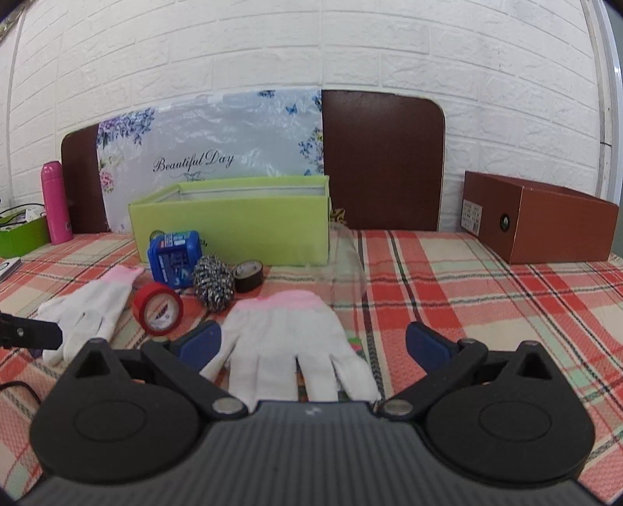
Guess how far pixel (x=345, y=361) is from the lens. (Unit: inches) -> It's roughly 6.7 in from the lens.
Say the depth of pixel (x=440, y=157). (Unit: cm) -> About 44.8 cm.
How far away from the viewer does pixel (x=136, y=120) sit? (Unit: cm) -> Somewhere near 45.1 cm.
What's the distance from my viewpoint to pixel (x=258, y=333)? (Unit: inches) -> Approximately 7.9 in.
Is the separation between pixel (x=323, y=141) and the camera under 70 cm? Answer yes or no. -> Yes.
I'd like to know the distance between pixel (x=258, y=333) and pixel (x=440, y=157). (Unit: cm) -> Looks like 42.2 cm.
